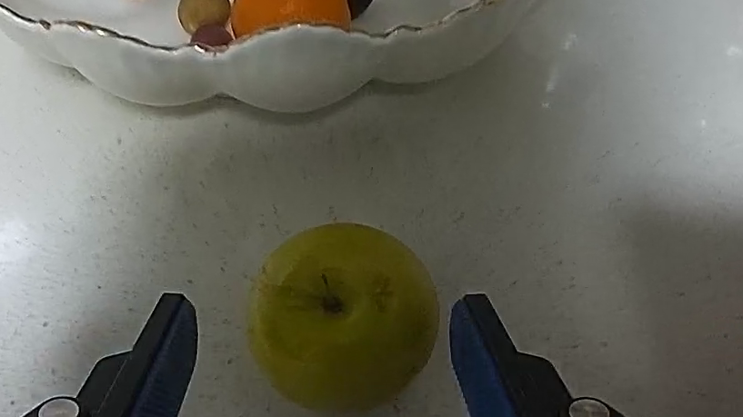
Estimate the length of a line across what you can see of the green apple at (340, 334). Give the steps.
Actual size ≈ 4.6 cm
Opposite edges: (325, 411), (362, 224)
Size in pixels = √((362 - 325)² + (411 - 224)²) = 191 px
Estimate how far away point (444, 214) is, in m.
0.188
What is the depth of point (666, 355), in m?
0.149
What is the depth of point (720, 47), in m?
0.250
